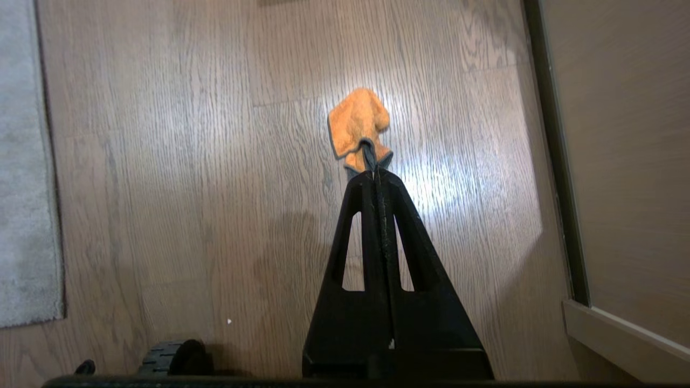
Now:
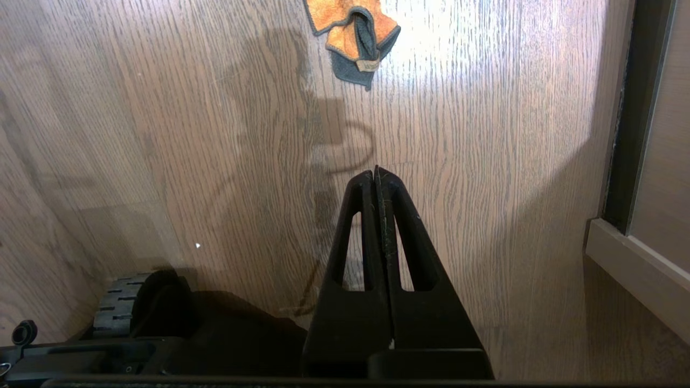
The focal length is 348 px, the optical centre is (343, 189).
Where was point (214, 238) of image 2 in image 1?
[244, 315]
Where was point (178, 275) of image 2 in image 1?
[206, 352]
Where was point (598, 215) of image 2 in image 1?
[569, 298]
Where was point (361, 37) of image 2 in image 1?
[366, 157]
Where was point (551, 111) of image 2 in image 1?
[509, 211]
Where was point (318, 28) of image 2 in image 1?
[338, 154]
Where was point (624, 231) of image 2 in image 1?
[587, 304]
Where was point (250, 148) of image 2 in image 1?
[284, 237]
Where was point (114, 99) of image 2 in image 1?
[192, 200]
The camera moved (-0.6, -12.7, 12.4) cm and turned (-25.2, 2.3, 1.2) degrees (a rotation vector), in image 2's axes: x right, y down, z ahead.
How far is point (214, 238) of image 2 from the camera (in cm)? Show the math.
In image 1: (244, 315)
Lens distortion: small
Corrected for the turn = (244, 315) rotated by (25.2, -2.3, -1.2) degrees = (236, 159)
Disparity in y = 159 − 238 = -79 px
Pixels from centre = 159 − 189 = -30 px
Depth = (focal length × move down − pixels from centre × move ahead) / disparity = (348 × (-12.7) − (-30) × 12.4) / (-79) = (-4419.6 − (-372)) / (-79) = -4047.6 / (-79) = 51.2 cm
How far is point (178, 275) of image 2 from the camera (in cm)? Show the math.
In image 1: (206, 352)
Lens distortion: small
Corrected for the turn = (206, 352) rotated by (25.2, -2.3, -1.2) degrees = (205, 192)
Disparity in y = 192 − 275 = -83 px
Pixels from centre = 192 − 189 = 3 px
Depth = (focal length × move down − pixels from centre × move ahead) / disparity = (348 × (-12.7) − 3 × 12.4) / (-83) = (-4419.6 − 37.2) / (-83) = -4456.8 / (-83) = 53.7 cm
